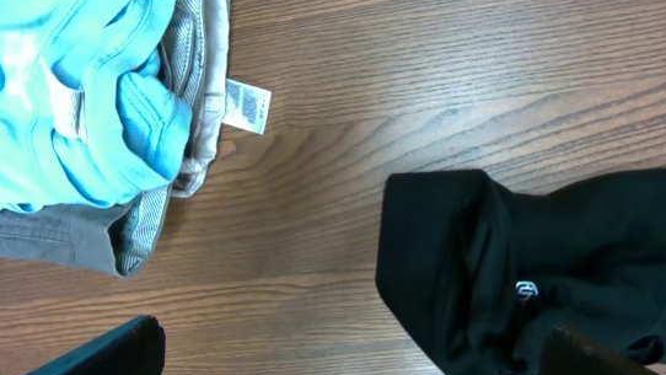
depth difference (point 39,354 farther than point 633,213): 96 millimetres
point 274,167 camera distance: 343 millimetres
nearer item, point 14,110 vs point 640,6: Point 14,110
point 573,325 distance to camera: 244 millimetres
camera range to point 227,20: 329 millimetres
